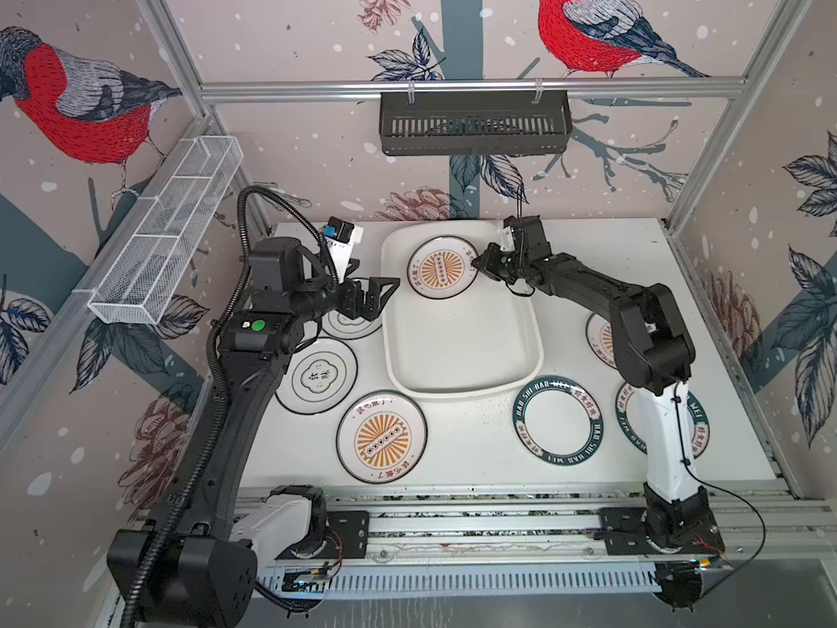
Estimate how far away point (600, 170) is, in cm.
115.0
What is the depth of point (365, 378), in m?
0.943
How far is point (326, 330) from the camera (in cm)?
99.9
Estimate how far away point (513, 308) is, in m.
1.046
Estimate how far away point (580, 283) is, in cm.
71.6
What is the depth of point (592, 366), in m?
0.960
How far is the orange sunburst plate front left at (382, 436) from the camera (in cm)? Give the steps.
Edge pixels: (336, 436), (427, 436)
Actual size ≈ 18.2 cm
Size in the image = 427 - 336 = 91 px
Focal length ≈ 430 px
Depth = focal length · actual size / size in the image = 430 · 18.2 / 91 = 86.0 cm
